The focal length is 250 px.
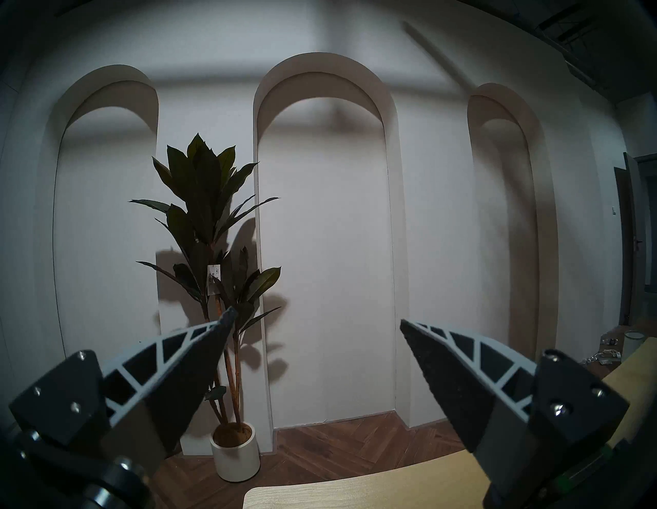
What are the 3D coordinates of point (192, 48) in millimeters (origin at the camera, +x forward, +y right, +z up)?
(1146, -710, 1114)

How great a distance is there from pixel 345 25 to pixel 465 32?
3.110 feet

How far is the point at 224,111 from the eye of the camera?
1.182m

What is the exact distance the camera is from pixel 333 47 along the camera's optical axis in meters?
1.282

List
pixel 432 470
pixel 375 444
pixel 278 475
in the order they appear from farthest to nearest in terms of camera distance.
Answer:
pixel 375 444 > pixel 278 475 > pixel 432 470

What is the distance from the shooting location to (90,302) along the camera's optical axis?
4.002 ft

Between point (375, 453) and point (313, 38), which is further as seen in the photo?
point (313, 38)

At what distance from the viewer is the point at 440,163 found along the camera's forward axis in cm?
138.2

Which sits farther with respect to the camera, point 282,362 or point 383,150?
point 383,150

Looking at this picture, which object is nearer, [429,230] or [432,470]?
[432,470]

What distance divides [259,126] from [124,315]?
1327mm

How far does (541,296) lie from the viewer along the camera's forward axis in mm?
1703

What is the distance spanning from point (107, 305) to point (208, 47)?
1536 millimetres

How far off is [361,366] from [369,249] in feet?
2.369

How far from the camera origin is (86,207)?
1212mm

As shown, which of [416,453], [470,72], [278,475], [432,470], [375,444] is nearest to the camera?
[432,470]

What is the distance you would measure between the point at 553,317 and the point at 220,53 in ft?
9.160

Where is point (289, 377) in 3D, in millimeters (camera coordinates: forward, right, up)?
(1425, -196, -733)

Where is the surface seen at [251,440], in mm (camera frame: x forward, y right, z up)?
(1039, -329, -862)

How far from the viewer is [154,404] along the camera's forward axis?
0.065 m

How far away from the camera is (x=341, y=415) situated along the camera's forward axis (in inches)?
57.98

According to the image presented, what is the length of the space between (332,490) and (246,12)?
1.998 meters

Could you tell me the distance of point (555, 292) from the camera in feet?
5.177
